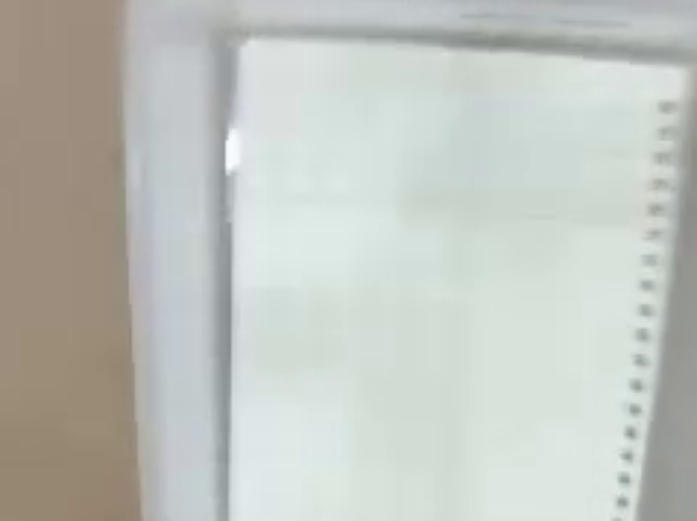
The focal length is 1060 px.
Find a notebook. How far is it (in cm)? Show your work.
Location: (452, 212)
Endpoints: (233, 333), (656, 363)
Size in pixels = sqrt((656 - 233)^2 + (363 - 333)^2) = 424 px
True size: about 14.0 cm
Distance from the camera = focal length * true size / size in pixels = 1060 * 14.0 / 424 = 35.0 cm
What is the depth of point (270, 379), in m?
0.346
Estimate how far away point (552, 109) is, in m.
0.323
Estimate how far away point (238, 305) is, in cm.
33.9
